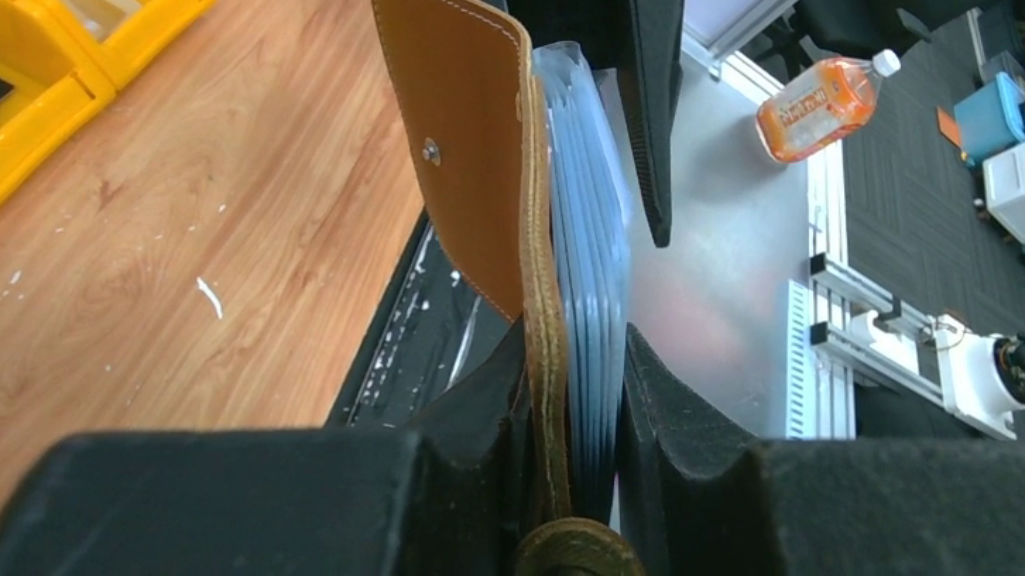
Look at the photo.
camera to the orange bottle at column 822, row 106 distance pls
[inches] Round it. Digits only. 32
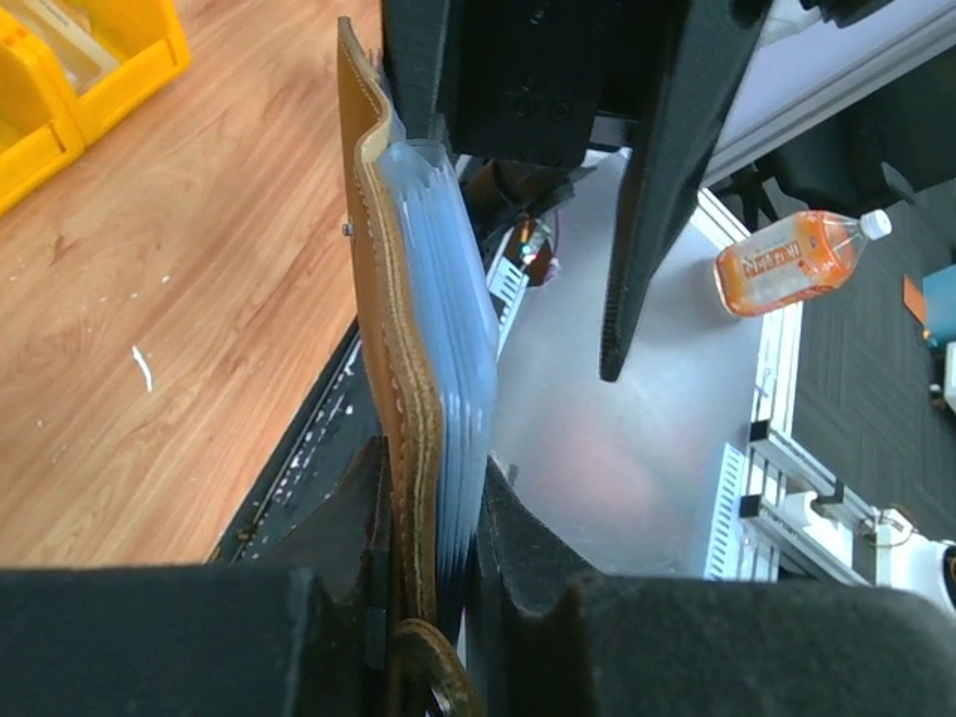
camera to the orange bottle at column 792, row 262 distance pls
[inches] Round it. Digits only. 31
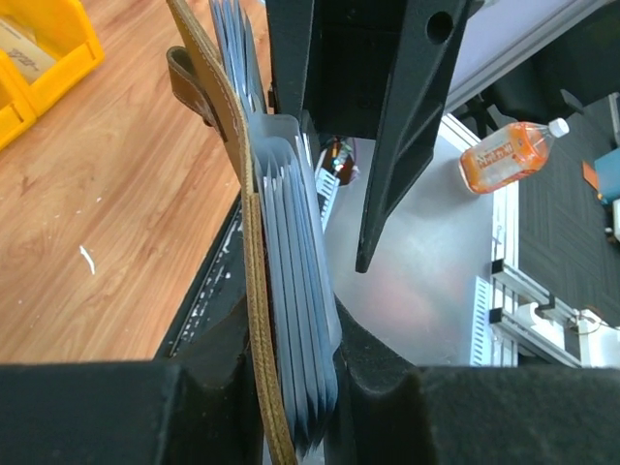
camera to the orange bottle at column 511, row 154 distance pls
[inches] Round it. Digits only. 31
